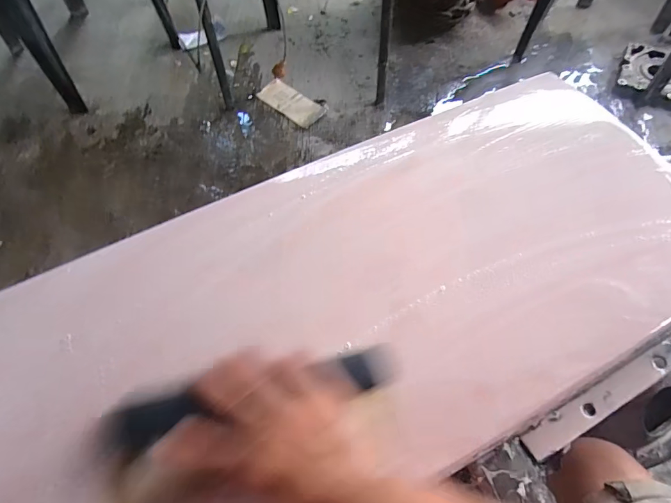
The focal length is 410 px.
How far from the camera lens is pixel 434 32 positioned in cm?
138.9

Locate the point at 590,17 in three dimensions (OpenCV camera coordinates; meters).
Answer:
(0.958, -0.881, 1.539)

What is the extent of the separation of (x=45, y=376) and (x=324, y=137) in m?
0.888

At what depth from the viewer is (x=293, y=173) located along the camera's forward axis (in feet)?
1.633

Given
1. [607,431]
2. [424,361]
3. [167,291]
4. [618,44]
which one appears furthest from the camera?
[618,44]

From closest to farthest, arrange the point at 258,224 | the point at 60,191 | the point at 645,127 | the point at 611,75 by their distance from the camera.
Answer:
the point at 258,224 < the point at 60,191 < the point at 645,127 < the point at 611,75

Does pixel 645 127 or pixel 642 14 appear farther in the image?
pixel 642 14

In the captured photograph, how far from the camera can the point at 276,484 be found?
0.931 feet

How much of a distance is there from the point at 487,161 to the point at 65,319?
19.83 inches

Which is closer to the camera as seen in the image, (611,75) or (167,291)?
(167,291)

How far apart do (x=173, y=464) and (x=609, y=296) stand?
433 millimetres

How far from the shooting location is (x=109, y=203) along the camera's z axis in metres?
1.010

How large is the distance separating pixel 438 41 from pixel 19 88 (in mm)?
1419

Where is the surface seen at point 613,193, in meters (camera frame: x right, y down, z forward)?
(0.333, -0.069, 0.489)

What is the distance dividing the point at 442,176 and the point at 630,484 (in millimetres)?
373

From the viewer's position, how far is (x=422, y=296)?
40.8 cm

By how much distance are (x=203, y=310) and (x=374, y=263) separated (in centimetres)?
17.9

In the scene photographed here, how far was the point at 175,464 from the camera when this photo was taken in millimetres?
324

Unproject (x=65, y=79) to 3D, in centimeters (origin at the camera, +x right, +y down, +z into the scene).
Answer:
(-75.8, -48.3, 114.8)

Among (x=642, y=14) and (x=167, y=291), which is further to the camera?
(x=642, y=14)

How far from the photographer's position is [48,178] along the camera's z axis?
1.087 meters

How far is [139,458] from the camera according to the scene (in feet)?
1.076

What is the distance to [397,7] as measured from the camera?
136.6 cm
